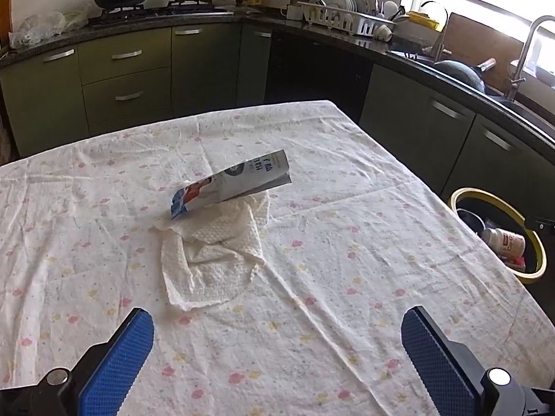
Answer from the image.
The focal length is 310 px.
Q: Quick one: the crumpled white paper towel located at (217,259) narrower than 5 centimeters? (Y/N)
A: N
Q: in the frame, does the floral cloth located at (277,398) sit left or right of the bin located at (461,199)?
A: left
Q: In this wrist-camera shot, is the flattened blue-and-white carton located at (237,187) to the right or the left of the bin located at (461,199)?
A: left
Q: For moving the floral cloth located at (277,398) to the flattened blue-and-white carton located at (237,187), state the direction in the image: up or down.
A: up
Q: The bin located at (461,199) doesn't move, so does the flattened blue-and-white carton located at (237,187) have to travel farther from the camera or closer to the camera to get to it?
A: farther
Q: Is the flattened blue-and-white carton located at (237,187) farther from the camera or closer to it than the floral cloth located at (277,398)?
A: farther
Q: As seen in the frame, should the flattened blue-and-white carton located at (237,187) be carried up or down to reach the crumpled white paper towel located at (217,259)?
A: down
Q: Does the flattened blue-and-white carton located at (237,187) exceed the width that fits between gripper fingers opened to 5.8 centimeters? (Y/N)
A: N
